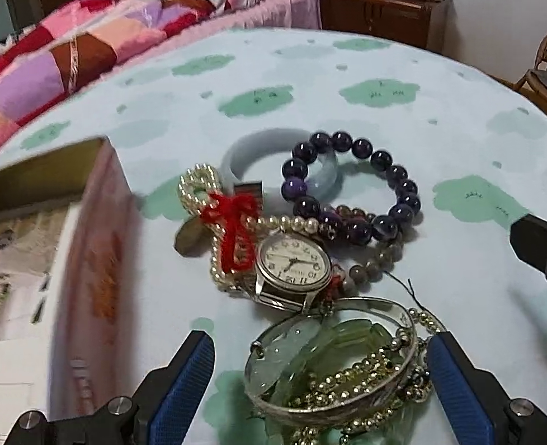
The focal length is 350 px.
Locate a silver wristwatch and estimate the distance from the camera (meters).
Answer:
(293, 270), 0.146 meters

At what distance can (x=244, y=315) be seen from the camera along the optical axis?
6.03 inches

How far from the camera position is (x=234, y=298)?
160 mm

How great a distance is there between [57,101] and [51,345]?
868 mm

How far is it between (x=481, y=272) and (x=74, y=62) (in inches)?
39.44

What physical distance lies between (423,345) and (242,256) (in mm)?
86

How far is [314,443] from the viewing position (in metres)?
0.104

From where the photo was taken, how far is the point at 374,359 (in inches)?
4.63

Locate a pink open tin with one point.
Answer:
(7, 284)

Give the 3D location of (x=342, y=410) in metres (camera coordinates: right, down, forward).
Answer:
(0.022, 0.063, 0.103)

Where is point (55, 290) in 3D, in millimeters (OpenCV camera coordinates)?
(-129, 36, 169)

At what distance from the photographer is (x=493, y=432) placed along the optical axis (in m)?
0.055

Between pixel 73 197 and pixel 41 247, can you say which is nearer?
pixel 41 247

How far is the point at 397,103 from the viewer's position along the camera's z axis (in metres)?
0.262

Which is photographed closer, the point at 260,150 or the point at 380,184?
the point at 380,184

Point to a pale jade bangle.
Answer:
(254, 150)

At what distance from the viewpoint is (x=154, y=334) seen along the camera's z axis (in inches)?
5.92

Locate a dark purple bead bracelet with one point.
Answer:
(354,189)

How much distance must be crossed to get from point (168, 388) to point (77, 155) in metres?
0.182

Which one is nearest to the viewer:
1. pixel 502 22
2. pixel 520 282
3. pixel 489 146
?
pixel 520 282

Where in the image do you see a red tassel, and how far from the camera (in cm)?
(225, 218), 16.6 cm

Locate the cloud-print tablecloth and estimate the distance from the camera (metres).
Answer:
(454,127), 0.233 metres

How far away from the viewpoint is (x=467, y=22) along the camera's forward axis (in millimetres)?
1333
